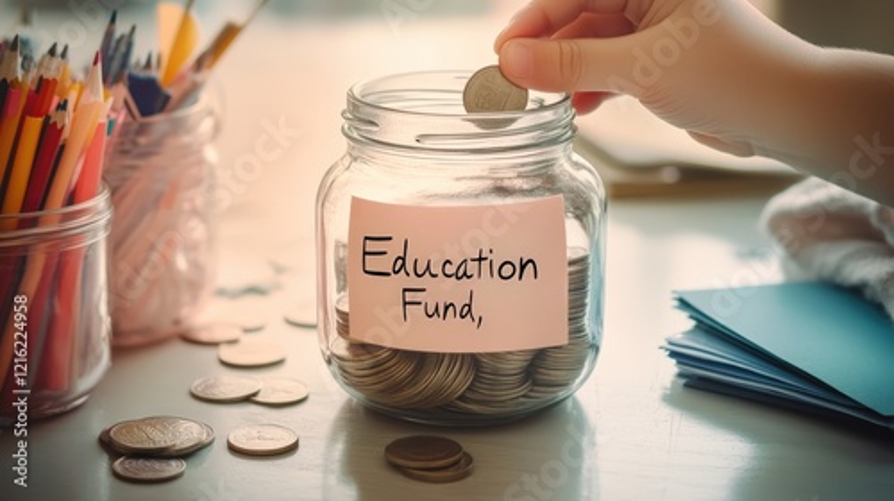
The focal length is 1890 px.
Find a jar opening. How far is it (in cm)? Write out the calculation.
Position in the image: (447, 115)
Edge pixels: (345, 108), (573, 127)
Apparent size = √((573 - 345)² + (127 - 108)²) = 229 px
Physical size ≈ 7.4 cm
Depth = focal length × physical size / apparent size = 1890 × 7.4 / 229 = 61.1 cm
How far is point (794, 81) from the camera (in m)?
0.628
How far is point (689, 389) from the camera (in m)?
0.665
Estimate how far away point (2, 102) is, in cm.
60.6
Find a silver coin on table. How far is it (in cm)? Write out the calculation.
Position in the image: (154, 433)
Edge pixels: (109, 439), (204, 430)
Apparent size = √((204 - 109)² + (439 - 430)²) = 95 px
Physical size ≈ 3.1 cm
Depth = focal length × physical size / apparent size = 1890 × 3.1 / 95 = 61.7 cm
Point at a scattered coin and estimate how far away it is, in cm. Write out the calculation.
Position in the image: (424, 451)
Edge pixels: (385, 451), (462, 451)
Apparent size = 462 - 385 = 77 px
Physical size ≈ 2.4 cm
Depth = focal length × physical size / apparent size = 1890 × 2.4 / 77 = 58.9 cm
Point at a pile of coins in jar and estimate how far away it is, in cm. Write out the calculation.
Position in the image: (469, 371)
Edge pixels: (347, 385), (594, 346)
Apparent size = √((594 - 347)² + (385 - 346)²) = 250 px
Physical size ≈ 8.1 cm
Depth = focal length × physical size / apparent size = 1890 × 8.1 / 250 = 61.2 cm
